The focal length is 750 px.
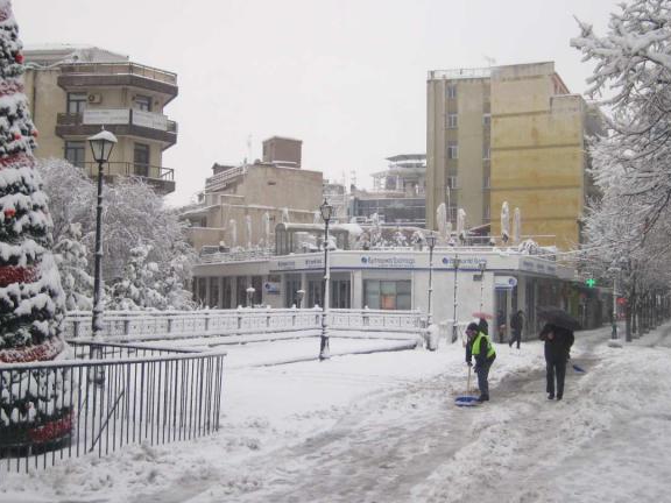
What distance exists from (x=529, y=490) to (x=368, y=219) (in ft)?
228

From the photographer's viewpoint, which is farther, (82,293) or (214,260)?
(214,260)

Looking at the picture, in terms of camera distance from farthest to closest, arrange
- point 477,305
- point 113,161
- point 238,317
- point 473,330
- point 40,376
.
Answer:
1. point 113,161
2. point 477,305
3. point 238,317
4. point 473,330
5. point 40,376

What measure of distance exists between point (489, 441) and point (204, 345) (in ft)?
54.5

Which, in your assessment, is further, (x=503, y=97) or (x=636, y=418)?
(x=503, y=97)

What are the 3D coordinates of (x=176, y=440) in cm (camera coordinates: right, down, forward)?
(-208, 247, 977)

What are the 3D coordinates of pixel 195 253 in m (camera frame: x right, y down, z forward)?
(-9.00, 0.11, 47.96)

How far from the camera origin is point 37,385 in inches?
335

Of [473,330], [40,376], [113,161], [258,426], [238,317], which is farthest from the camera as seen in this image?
[113,161]

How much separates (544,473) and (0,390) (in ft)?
19.9

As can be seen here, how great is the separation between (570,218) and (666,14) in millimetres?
45557

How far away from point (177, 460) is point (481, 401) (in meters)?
7.79

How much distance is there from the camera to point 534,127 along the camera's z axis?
183 ft

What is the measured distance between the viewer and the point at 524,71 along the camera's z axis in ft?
184

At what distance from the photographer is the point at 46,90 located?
4863cm

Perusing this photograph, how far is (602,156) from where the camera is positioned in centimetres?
1628

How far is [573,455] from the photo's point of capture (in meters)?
9.67

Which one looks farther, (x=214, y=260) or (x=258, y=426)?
(x=214, y=260)

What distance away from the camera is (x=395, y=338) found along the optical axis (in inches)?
1287

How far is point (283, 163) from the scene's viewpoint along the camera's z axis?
72.2 meters

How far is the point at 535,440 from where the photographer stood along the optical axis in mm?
10693

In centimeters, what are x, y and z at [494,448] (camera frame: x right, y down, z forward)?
(211, 263, 997)

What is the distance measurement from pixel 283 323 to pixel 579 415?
19.9 metres
